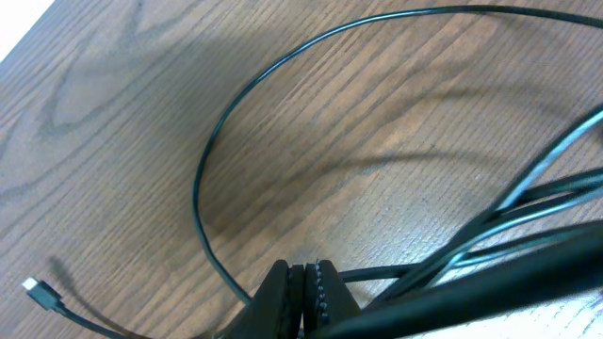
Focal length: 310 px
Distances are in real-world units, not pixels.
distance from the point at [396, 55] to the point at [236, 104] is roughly 0.129 m
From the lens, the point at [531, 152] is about 0.204 m away.
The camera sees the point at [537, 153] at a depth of 0.203 m.
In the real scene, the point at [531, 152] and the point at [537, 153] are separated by 0.004 m, point to point.
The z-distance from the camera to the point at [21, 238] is 0.261 m.
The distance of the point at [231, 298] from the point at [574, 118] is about 0.267 m.
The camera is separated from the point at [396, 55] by 0.231 m.
